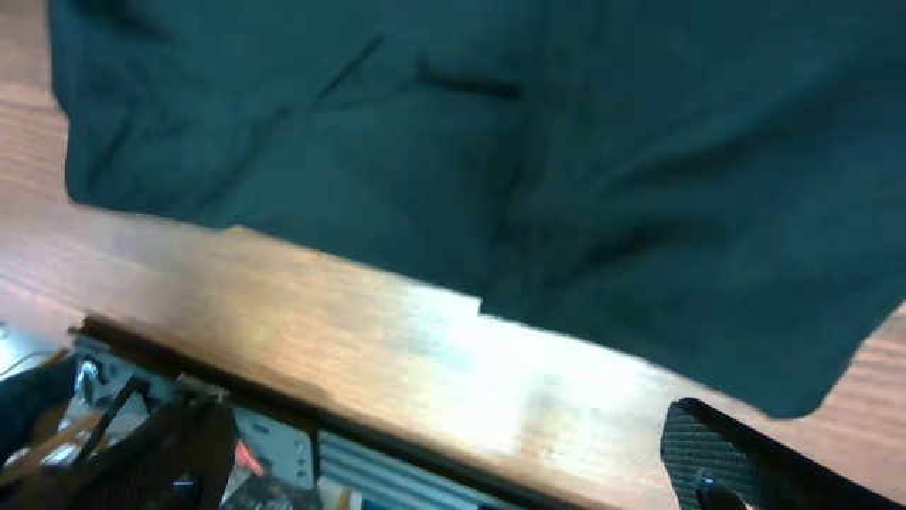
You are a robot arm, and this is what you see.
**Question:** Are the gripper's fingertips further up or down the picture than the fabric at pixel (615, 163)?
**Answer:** down

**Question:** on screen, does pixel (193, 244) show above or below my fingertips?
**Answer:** above

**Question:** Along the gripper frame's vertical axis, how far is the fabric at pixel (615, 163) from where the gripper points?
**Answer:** up: 23 millimetres

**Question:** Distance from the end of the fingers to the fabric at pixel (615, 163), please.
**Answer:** 150 millimetres

